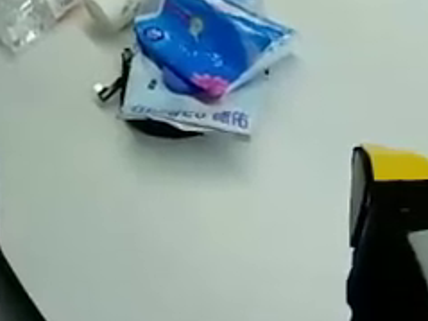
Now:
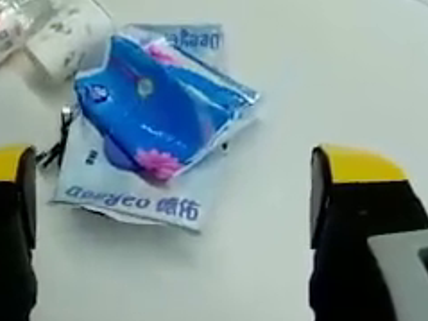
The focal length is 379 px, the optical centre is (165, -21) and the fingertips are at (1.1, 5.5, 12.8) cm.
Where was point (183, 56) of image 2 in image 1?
[227, 4]
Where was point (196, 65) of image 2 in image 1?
[238, 10]
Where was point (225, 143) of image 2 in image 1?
[267, 70]
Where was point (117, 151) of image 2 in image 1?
[174, 78]
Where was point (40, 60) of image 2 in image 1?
[101, 8]
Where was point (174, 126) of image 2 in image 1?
[224, 54]
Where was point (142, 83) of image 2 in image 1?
[193, 22]
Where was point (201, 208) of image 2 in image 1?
[250, 118]
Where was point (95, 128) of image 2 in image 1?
[153, 62]
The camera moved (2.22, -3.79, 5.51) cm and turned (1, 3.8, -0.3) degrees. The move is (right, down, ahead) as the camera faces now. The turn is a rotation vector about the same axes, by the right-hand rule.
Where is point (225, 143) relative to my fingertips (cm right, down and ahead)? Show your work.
Same point in image 1: (267, 70)
Lens distortion: too large to triangulate
Depth: about 26.2 cm
Right of the camera: about 4.5 cm
Down from the camera: about 12.2 cm
Offset = (right, down, depth) - fingertips = (4.5, 12.2, 26.2) - (1.1, 5.5, 12.8) = (3.4, 6.7, 13.4) cm
Would closing now pinch that exact spot? no
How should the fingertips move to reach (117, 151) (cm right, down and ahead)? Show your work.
Same point in image 1: (174, 78)
Lens distortion: too large to triangulate
Depth: about 26.0 cm
Right of the camera: about -3.6 cm
Down from the camera: about 12.8 cm
Offset = (right, down, depth) - fingertips = (-3.6, 12.8, 26.0) - (1.1, 5.5, 12.8) = (-4.7, 7.3, 13.2) cm
Would closing now pinch that exact spot? no
